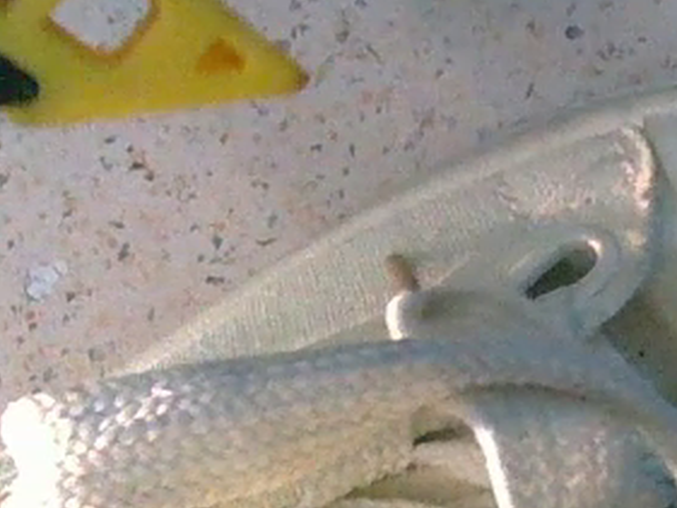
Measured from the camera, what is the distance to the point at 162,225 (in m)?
0.210

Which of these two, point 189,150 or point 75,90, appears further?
point 189,150

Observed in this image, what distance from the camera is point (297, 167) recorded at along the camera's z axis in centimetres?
20.2

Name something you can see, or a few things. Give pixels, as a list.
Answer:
- lace (545, 480)

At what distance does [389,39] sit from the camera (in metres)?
0.201

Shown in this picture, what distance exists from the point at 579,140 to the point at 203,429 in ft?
0.258

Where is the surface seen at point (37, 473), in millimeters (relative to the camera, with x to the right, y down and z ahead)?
(-26, 19, 88)

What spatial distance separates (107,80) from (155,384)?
0.044 meters

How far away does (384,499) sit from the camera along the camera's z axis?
0.361 feet

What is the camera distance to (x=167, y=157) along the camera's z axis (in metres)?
0.213

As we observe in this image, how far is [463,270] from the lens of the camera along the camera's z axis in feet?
0.442

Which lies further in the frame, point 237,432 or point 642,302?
point 642,302

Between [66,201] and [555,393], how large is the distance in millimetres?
157

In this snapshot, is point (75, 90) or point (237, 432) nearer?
point (237, 432)

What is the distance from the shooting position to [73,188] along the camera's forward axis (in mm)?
219

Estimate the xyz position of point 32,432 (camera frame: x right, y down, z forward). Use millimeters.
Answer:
(-27, 16, 89)

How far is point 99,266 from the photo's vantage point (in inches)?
8.38

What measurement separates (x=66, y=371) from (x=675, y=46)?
0.143m
